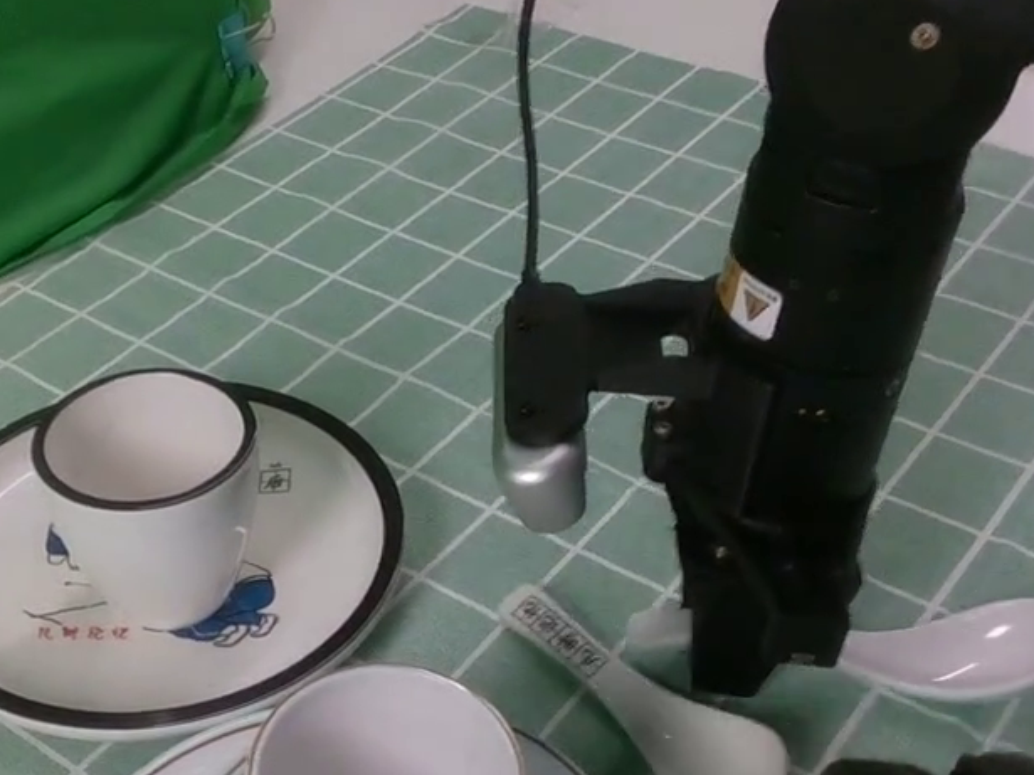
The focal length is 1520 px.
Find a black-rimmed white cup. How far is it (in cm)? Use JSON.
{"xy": [147, 437], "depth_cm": 53.4}
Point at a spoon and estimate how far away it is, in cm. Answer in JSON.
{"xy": [713, 752], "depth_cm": 48.9}
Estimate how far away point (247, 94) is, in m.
0.86
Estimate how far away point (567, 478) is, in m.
0.42
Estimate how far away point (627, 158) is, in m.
0.81
